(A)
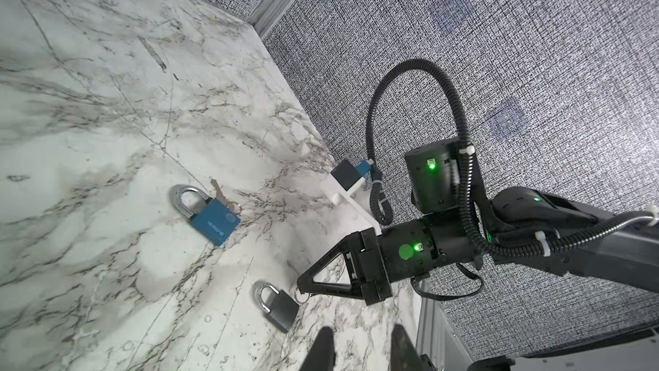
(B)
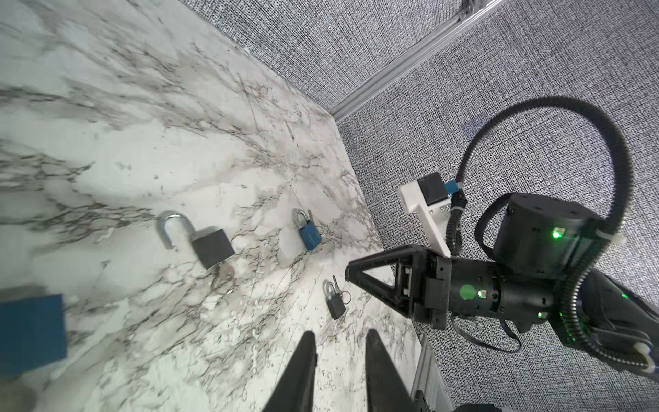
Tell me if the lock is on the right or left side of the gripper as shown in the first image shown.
Left.
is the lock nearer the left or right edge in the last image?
Left.
